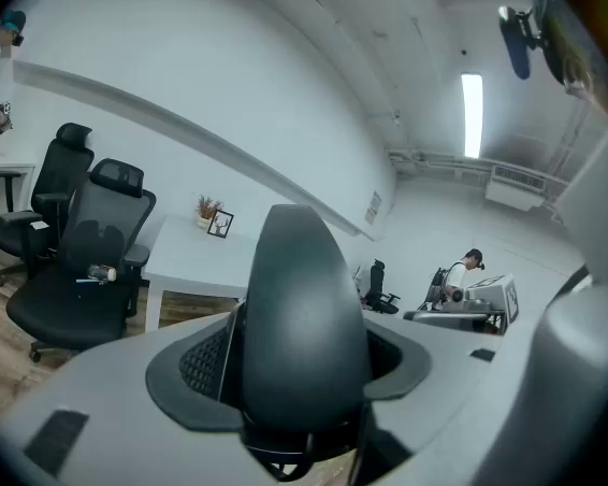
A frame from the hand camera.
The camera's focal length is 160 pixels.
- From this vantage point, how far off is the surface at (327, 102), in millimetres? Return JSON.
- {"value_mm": 1465}
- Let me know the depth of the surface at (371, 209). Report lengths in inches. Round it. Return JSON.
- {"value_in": 107}
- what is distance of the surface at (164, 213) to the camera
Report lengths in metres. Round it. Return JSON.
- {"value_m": 1.02}
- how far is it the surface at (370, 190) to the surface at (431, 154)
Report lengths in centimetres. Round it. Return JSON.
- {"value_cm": 118}
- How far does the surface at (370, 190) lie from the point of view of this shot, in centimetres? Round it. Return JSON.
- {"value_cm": 253}
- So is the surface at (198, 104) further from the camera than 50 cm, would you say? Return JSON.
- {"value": true}
